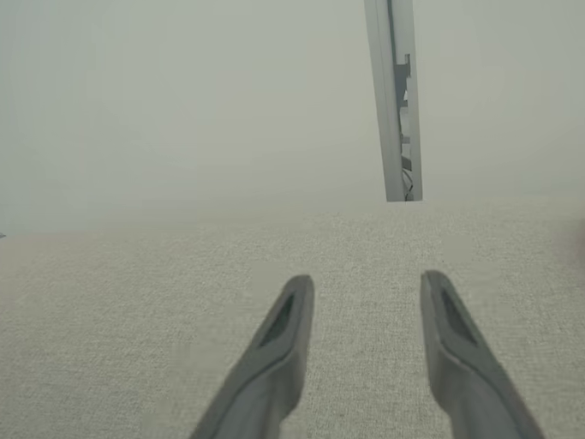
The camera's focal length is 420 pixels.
<question>Between the spot at pixel (27, 69) and the spot at pixel (538, 63), what's the distance?
(1) 1323 millimetres
(2) 629 millimetres
(3) 912 millimetres
(4) 434 millimetres</question>
<answer>(3)</answer>
<question>Please estimate how far the spot at pixel (316, 253) lies from the spot at pixel (522, 213).
(1) 211 millimetres
(2) 1010 millimetres
(3) 599 millimetres
(4) 356 millimetres</question>
<answer>(1)</answer>
<question>What's the front-to-back distance from the spot at pixel (522, 213) to the spot at pixel (67, 117), relative to the camera?
(1) 513 millimetres
(2) 290 millimetres</question>
<answer>(1)</answer>
<question>Depth estimate for the spot at pixel (316, 253), please.
(1) 731 millimetres
(2) 394 millimetres</question>
<answer>(2)</answer>
